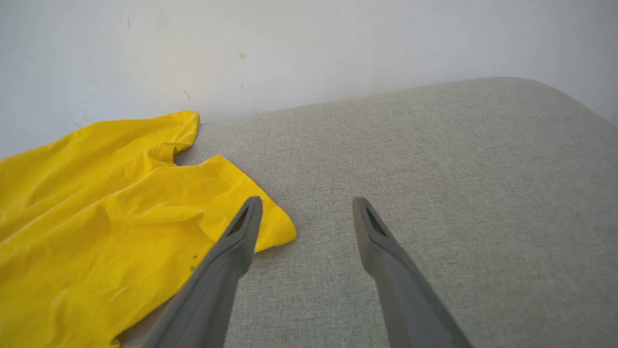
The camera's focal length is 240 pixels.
Who is nearer to the camera, the spot at pixel (250, 219) or the spot at pixel (122, 310)? Answer in JSON.
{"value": "spot at pixel (250, 219)"}
Could you estimate how far the spot at pixel (573, 141) is from the camera? Report lengths in inches. Answer in JSON.
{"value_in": 8}
Say how far the spot at pixel (245, 179) is from the spot at pixel (207, 148). Report lengths in inches. Answer in JSON.
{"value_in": 4}
Camera-wise, the spot at pixel (232, 106) or the spot at pixel (245, 179), which is closer? Answer in JSON.
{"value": "spot at pixel (245, 179)"}
How far is the spot at pixel (207, 148) from me, looking through this camera? Report lengths in inches. Answer in JSON.
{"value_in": 11}
